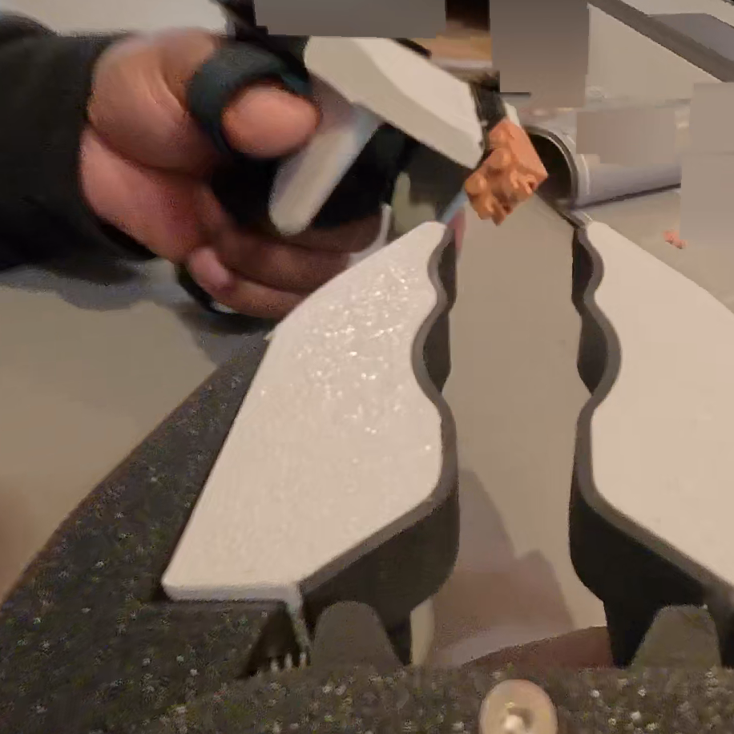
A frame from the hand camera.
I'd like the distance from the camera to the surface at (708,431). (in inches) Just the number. 2.9
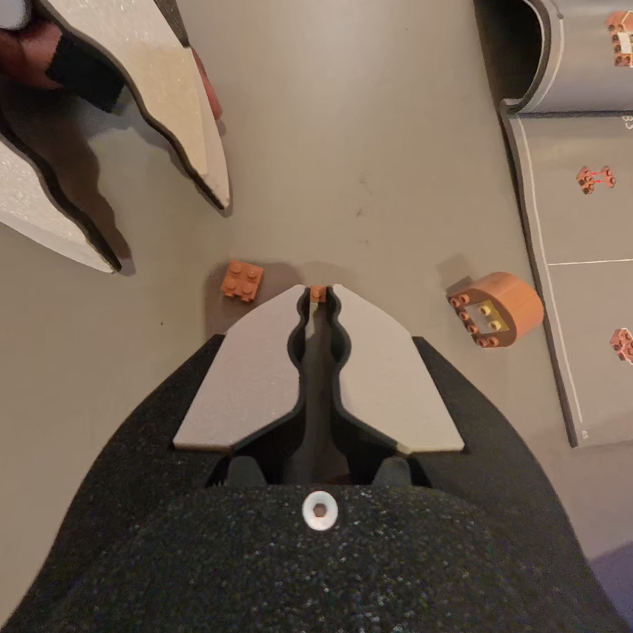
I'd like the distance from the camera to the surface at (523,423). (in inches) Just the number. 5.8
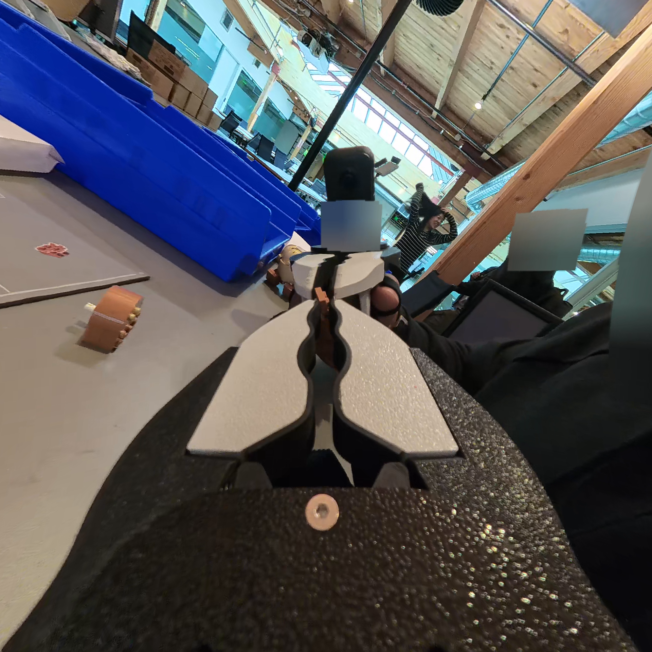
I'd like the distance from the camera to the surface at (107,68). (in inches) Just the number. 13.3
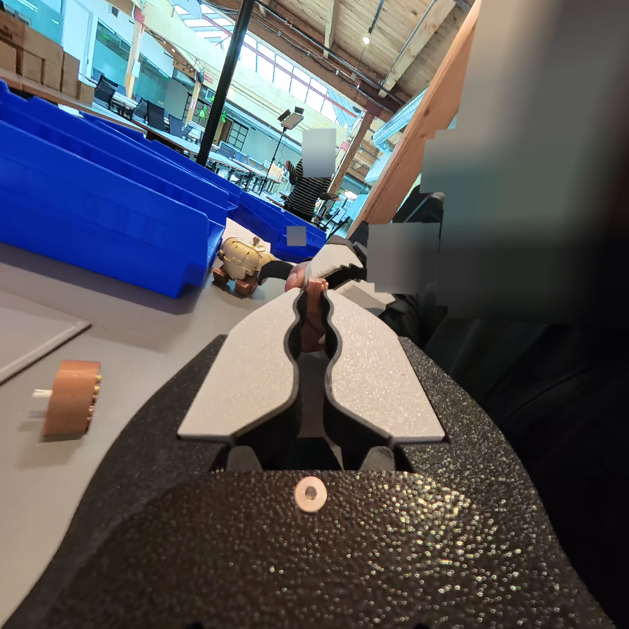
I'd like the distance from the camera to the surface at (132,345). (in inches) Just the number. 8.2
